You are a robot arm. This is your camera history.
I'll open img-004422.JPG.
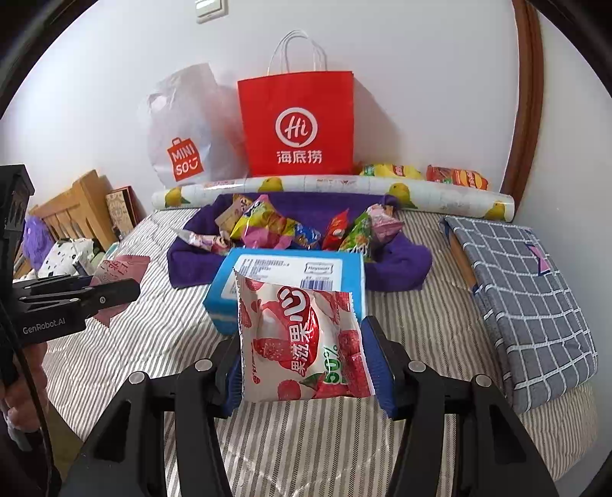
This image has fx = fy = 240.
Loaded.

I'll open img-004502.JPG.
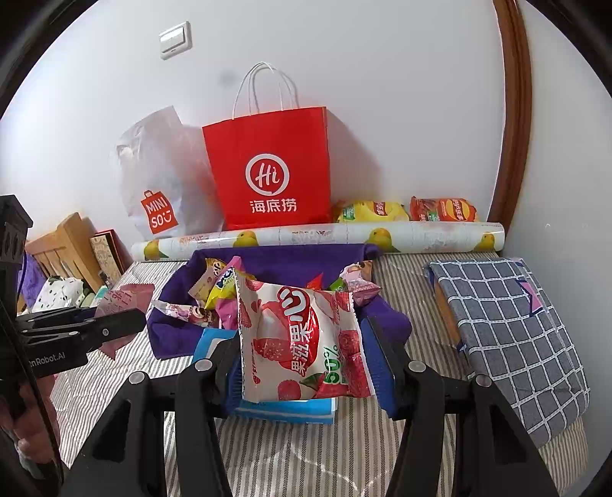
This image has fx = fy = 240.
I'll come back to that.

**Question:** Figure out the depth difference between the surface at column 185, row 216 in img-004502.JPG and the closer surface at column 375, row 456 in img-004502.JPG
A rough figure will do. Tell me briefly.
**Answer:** 28 cm farther.

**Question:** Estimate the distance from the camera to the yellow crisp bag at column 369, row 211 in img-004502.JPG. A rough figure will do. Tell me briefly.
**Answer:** About 48 cm.

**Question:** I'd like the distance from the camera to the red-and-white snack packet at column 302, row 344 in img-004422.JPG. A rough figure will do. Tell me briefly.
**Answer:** Depth: 10 cm.

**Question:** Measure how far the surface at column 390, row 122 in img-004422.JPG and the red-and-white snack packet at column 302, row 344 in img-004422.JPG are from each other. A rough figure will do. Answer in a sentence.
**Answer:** It's about 56 cm.

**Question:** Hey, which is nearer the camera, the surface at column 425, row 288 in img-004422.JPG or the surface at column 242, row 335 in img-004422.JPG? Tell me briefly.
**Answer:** The surface at column 242, row 335 in img-004422.JPG, it seems.

